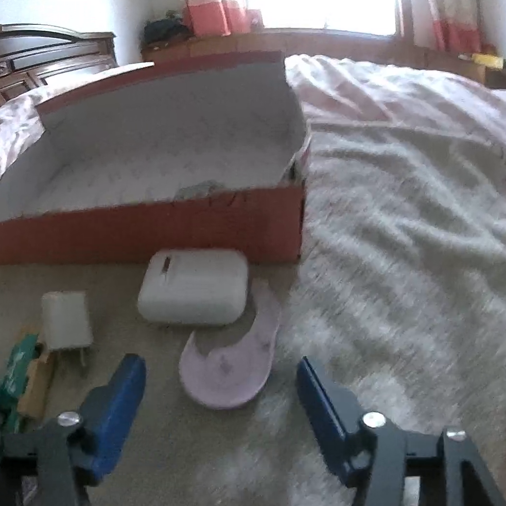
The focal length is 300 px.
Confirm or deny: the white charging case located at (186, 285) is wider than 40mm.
Yep
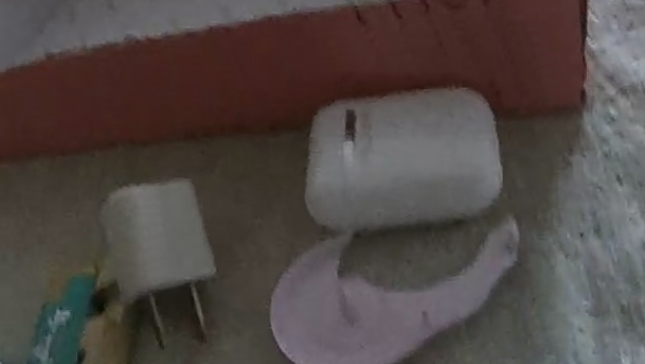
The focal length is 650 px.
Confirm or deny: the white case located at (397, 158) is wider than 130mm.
Nope
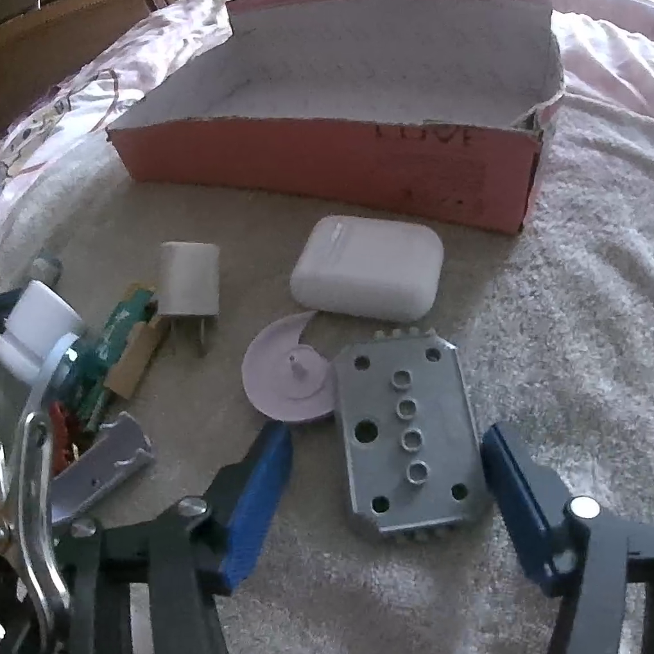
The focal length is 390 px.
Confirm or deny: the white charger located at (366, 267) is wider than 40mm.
Yep
